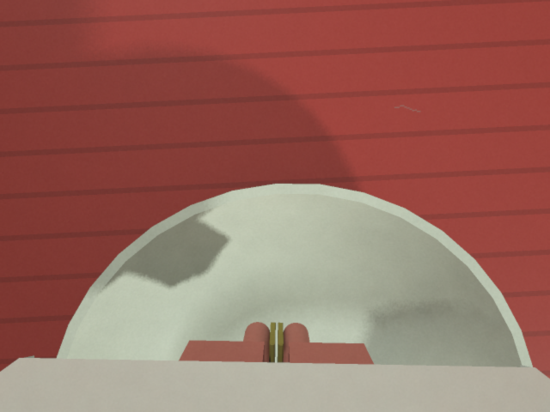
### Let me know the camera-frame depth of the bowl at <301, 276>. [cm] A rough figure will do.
~17 centimeters.

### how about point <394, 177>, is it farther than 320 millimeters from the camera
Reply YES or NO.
NO.

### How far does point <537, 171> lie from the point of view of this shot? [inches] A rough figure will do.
~7 inches.

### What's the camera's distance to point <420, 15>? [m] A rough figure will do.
~0.17 meters.

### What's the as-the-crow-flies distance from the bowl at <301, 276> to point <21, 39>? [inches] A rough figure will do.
~5 inches.

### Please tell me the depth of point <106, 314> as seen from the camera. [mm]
~146 millimeters.

